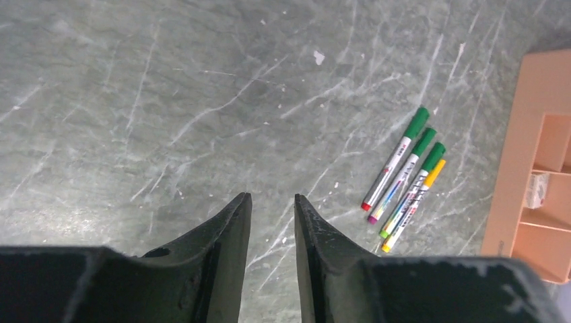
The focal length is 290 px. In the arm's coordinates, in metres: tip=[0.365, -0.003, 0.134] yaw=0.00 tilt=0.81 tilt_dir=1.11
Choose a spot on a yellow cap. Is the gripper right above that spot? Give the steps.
Yellow cap: at (433, 175)
Going straight down, the gripper lands at: (218, 158)
Gap right in the picture ≈ 0.274 m
Gap up in the picture ≈ -0.037 m
Picture right, in the arm's axes = (cos(yaw), sin(yaw)) = (cos(0.00), sin(0.00)) = (1.000, 0.000)
Picture up, in the arm's axes = (-sin(yaw), cos(yaw)) = (0.000, 1.000)
Move = gap right × picture right + gap up × picture up = 0.274 × (1.000, 0.000) + (-0.037) × (0.000, 1.000) = (0.274, -0.037) m
Target = tip + move = (0.365, -0.003) + (0.274, -0.037) = (0.639, -0.040) m
Distance to move = √(0.274² + (-0.037)²) = 0.276 m
Lined up (within 0.02 m)? 0.276 ≥ 0.02, so no
